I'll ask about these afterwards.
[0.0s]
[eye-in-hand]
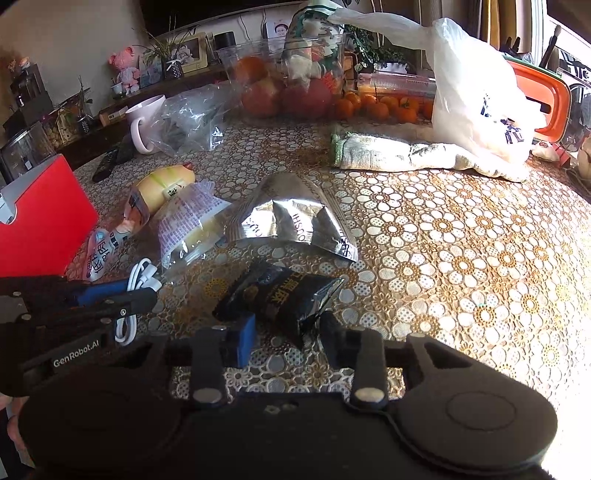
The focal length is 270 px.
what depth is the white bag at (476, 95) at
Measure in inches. 9
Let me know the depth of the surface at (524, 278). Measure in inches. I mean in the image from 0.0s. 7
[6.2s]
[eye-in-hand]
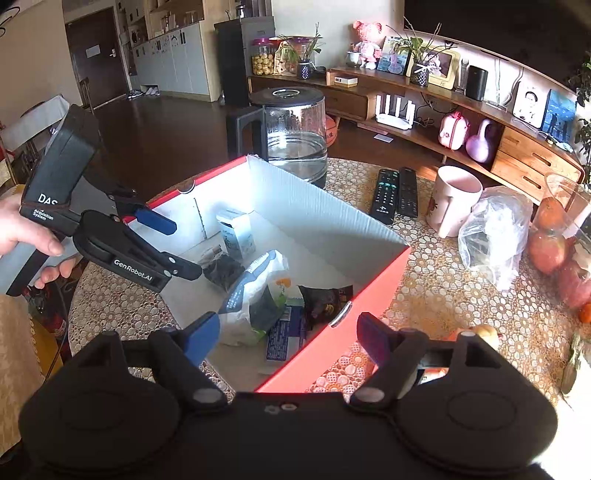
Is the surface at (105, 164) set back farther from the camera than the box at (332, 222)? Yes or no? yes
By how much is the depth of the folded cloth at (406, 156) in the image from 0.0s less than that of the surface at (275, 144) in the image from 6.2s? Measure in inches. 6
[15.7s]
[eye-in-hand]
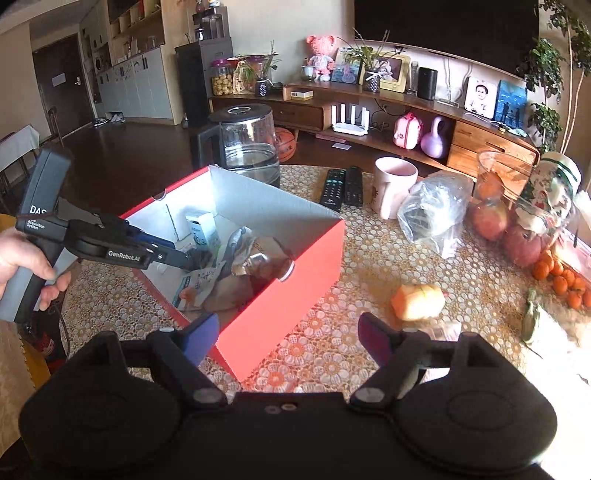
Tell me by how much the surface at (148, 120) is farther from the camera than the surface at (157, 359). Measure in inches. 113
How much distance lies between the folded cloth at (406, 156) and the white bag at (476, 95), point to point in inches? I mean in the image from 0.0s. 5
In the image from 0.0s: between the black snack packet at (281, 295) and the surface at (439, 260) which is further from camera surface at (439, 260)
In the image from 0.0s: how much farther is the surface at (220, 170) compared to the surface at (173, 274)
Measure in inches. 5
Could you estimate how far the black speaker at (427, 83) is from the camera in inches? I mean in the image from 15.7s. 51
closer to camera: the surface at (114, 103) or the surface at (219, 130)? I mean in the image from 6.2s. surface at (219, 130)
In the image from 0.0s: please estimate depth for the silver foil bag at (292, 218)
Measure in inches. 8
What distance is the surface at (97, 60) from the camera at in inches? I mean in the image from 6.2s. 121
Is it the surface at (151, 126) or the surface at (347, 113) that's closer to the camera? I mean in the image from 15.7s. surface at (347, 113)
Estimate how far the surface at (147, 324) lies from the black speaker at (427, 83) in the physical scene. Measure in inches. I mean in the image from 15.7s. 72
